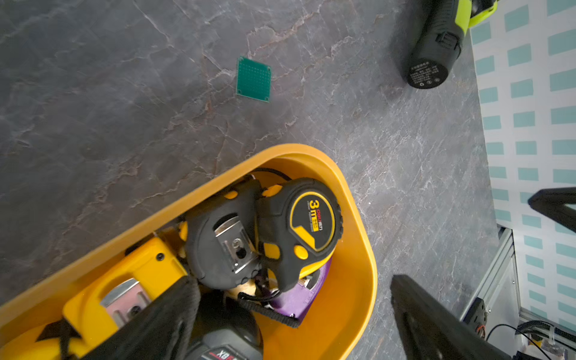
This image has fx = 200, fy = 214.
The tape measure at (x=298, y=218) — how far ahead of the fingertips along the approach axis?
A) 21 mm
B) 47 mm
C) 14 mm
D) 32 mm
B

Looking at the image, how far left or right of the fingertips is the tape measure at (x=298, y=218) (mm)?
right: 7 mm

